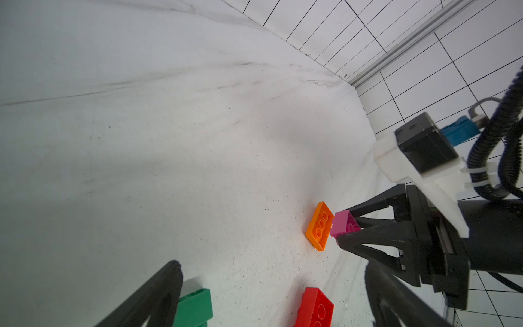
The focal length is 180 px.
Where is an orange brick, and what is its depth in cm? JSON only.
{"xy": [319, 226], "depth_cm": 26.8}
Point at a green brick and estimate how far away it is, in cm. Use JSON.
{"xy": [195, 308], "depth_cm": 13.8}
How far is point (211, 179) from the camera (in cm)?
19.7
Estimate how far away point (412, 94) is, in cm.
61.0
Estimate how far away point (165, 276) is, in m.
0.08
